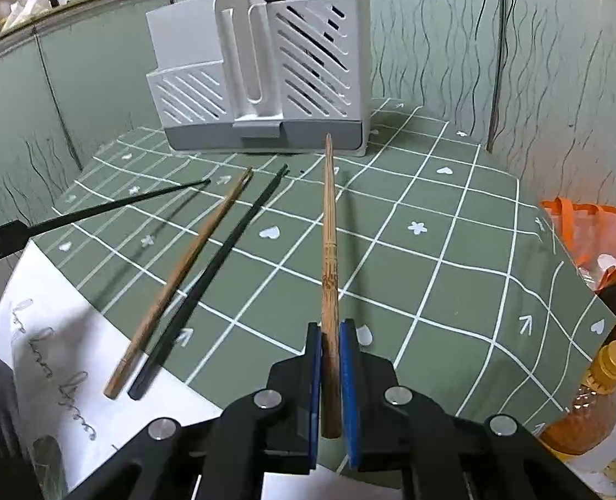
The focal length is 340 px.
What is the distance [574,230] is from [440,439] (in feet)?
2.134

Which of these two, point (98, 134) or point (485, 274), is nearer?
point (485, 274)

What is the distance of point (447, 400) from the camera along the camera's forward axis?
15.2 cm

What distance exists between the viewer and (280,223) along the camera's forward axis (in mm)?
264

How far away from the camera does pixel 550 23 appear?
1.297 feet

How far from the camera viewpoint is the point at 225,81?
12.01 inches

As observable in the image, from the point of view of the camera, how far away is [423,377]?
0.524 feet

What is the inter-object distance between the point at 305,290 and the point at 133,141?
0.402 meters

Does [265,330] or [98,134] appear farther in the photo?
[98,134]

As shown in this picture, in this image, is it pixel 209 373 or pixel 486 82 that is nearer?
pixel 209 373

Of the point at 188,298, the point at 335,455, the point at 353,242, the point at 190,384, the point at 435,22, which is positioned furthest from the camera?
the point at 435,22

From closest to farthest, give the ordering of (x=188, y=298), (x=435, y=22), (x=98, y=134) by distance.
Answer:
(x=188, y=298) < (x=435, y=22) < (x=98, y=134)

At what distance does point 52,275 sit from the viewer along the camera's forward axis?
25.2 centimetres

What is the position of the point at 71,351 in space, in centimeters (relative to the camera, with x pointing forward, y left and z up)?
(19.2, 17.1, -7.2)

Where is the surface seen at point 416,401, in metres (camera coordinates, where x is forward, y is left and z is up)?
(0.076, -0.027, -0.038)

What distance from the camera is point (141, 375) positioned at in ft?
0.576

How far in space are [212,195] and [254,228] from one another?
7.4cm

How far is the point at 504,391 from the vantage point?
0.552 ft

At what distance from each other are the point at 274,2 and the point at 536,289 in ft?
1.021

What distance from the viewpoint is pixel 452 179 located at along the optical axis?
0.291 m

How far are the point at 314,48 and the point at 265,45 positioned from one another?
0.047m

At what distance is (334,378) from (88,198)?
1.251 feet

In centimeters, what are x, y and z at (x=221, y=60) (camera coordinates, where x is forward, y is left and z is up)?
(29.2, 8.8, 18.8)
